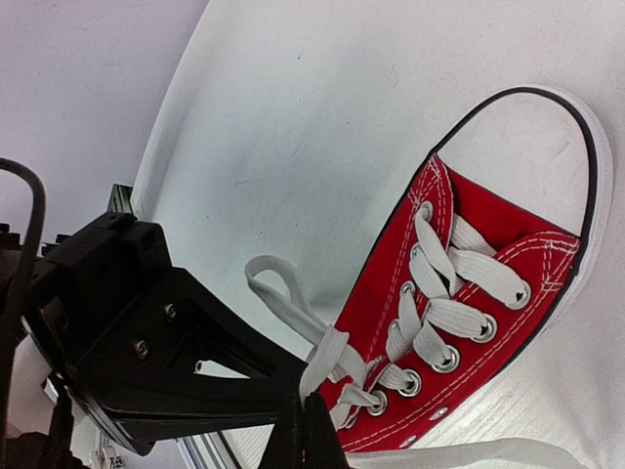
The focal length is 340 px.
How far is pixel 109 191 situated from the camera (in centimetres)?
57.1

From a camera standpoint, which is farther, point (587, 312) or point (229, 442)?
point (229, 442)

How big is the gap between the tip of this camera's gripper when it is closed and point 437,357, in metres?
0.04

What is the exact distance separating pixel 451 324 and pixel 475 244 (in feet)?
0.10

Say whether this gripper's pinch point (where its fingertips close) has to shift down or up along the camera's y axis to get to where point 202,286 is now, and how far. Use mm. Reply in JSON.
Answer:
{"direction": "up", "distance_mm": 29}

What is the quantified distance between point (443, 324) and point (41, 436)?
0.14 metres

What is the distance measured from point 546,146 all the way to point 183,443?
1.348ft

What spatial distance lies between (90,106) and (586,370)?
25.97 inches

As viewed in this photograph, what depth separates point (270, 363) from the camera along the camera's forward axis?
4.68 inches

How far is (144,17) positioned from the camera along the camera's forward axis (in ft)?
1.37

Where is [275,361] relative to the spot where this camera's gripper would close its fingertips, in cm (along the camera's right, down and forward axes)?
(-1.3, -0.4, 2.6)

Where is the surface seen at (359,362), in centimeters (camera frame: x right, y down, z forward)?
(2.1, 4.9, 12.2)

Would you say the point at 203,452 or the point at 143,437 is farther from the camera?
the point at 203,452

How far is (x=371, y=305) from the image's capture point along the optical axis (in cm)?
15.1

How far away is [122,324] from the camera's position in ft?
0.36

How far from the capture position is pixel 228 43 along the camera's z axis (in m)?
0.36

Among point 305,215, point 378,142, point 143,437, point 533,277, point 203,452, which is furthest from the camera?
point 203,452

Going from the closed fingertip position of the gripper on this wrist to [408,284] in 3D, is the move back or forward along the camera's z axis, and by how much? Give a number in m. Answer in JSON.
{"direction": "forward", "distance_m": 0.037}

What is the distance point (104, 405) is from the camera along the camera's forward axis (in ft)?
0.32

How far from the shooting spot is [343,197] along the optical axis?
0.687 ft

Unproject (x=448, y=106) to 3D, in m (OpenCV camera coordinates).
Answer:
(0.077, -0.070, 0.161)

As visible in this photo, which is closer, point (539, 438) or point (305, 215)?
point (539, 438)

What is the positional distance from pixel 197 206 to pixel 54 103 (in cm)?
35.4

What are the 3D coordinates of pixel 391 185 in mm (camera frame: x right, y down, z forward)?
(48, -28, 185)

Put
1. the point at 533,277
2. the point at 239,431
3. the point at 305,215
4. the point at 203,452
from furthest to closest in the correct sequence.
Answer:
1. the point at 203,452
2. the point at 239,431
3. the point at 305,215
4. the point at 533,277

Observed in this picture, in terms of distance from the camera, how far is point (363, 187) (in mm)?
198
